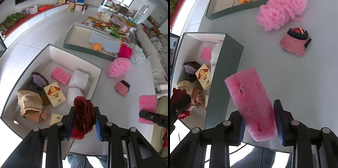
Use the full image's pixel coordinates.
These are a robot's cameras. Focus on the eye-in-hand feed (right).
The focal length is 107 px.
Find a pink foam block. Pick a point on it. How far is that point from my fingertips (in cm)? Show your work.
Where the fingertips would meet: pixel (260, 106), depth ≈ 12.9 cm
Pink foam block: pixel (251, 105), depth ≈ 9.2 cm
Forward = object depth - fingertip depth = 9.2 - 12.9 = -3.7 cm
Right of the fingertips ≈ -0.9 cm
Down from the fingertips ≈ -1.1 cm
Straight-line distance = √(forward² + right² + down²) = √((-3.7)² + (-0.9)² + (-1.1)²) = 4.0 cm
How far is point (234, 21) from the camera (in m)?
0.315
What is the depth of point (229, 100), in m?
0.293
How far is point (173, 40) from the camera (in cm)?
107.1
